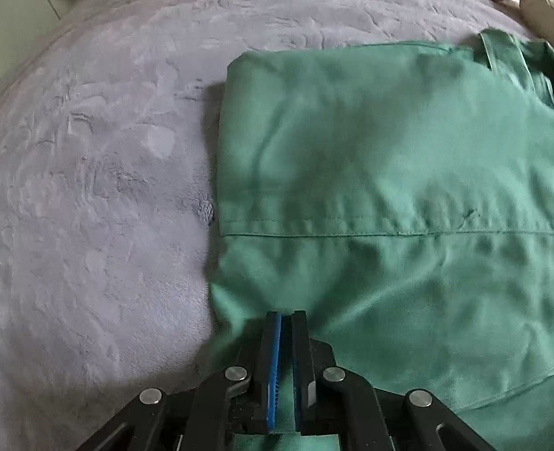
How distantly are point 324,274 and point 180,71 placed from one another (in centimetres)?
18.2

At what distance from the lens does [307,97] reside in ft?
0.476

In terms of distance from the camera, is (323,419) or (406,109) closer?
(323,419)

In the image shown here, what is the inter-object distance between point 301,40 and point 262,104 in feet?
0.323

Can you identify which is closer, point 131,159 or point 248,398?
point 248,398

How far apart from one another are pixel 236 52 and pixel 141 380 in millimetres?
229

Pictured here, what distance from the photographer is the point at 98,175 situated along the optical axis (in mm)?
144

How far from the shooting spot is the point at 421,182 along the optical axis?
0.391ft

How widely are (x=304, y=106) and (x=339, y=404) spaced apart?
0.465 feet

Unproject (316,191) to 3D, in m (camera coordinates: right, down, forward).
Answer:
(0.018, -0.016, 0.126)

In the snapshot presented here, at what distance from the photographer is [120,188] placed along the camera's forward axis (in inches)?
5.53

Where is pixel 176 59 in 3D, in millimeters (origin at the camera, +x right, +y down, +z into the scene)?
(-84, -140, 189)

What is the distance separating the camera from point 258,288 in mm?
118

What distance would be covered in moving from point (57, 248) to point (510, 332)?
0.263 meters

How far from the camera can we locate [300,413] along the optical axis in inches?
2.49

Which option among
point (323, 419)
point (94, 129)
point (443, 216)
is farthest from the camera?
point (94, 129)

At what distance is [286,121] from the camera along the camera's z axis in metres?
0.144

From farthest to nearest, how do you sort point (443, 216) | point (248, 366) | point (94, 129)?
point (94, 129) > point (443, 216) > point (248, 366)

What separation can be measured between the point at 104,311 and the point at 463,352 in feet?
0.584

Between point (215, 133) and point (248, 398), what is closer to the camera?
point (248, 398)

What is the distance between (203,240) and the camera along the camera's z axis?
0.422 ft

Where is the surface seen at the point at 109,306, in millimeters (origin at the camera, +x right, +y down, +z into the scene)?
(-86, 40, 117)

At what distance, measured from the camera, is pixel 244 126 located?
14.4 cm
